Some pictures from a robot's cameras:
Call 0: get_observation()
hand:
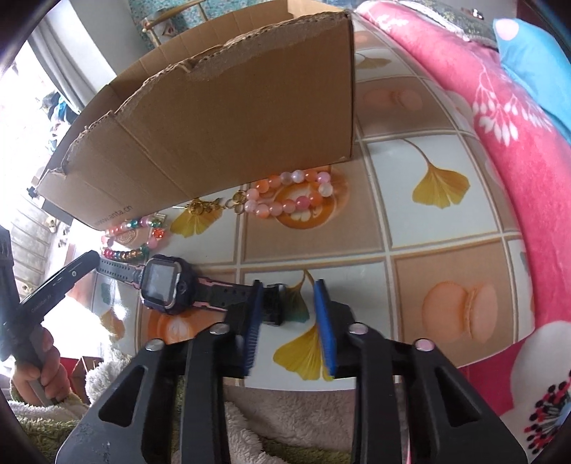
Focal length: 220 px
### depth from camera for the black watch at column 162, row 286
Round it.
~0.13 metres

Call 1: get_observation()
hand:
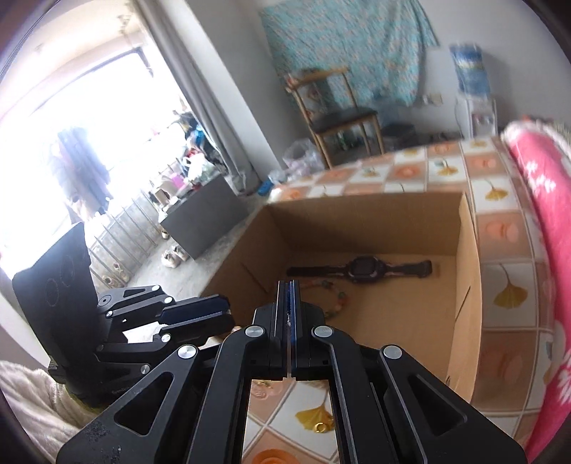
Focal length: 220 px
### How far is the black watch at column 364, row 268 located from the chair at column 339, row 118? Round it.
~1.14 metres

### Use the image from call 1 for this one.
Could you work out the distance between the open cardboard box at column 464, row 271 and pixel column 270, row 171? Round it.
~1.69 metres

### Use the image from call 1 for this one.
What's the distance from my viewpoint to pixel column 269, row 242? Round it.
~0.37 metres

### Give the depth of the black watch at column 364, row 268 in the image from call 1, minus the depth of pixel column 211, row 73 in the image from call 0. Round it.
0.22 metres

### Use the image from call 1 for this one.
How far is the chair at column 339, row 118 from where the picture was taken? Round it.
~1.15 metres

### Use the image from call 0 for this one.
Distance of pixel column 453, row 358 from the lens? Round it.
~0.09 metres

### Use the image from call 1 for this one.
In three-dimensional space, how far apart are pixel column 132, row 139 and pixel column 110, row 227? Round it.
~0.96 metres

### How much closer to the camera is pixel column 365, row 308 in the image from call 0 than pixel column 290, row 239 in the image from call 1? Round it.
0.28 metres

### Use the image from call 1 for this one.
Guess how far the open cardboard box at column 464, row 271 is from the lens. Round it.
~0.19 metres

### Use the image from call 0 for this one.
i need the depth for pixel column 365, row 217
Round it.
~0.13 metres

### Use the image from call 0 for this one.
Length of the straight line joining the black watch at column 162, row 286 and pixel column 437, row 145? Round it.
~0.23 metres

